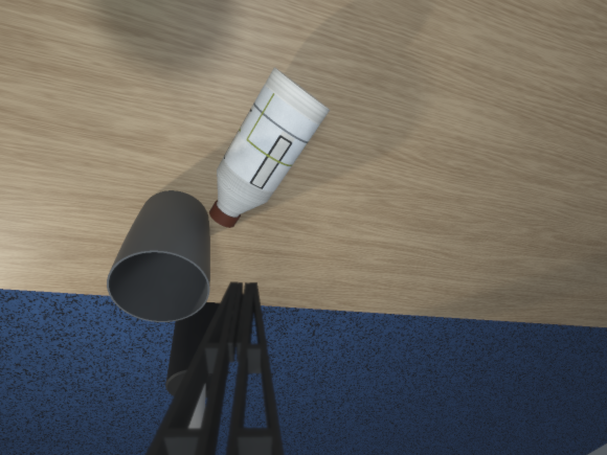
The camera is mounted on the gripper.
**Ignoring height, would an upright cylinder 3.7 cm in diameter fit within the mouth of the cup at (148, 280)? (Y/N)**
Y

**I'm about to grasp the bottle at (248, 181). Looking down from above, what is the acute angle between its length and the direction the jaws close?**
About 58°

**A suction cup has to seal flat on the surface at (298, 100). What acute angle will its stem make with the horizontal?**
About 79°

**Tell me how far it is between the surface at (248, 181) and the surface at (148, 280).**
About 14.6 cm

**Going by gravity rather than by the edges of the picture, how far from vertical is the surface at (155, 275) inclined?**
About 2°

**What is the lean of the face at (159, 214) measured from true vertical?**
About 2°

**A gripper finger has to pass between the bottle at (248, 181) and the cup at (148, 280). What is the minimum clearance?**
About 0.9 cm

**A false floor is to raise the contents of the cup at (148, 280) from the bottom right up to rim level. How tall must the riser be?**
About 11.2 cm

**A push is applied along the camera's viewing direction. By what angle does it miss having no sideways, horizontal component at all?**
About 35°

